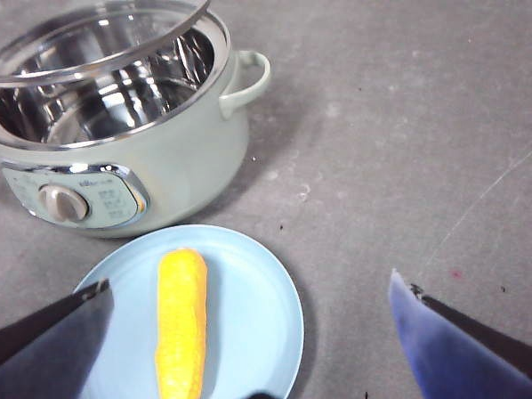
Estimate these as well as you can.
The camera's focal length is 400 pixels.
Relative to the lid, tell me if the corn is right or left in the image.
right
So if the corn at [182, 271] were to go to where the plate at [253, 349] is, what's that move in the camera's left/right, up/down and forward/back? (in mm)
right: 59 / down: 61 / back: 11
To reach the corn in this image, which way should the lid go vertically?
down
Would a 600 mm advance of the gripper push its fingertips past the spot where they're even with the lid? True or false?
True
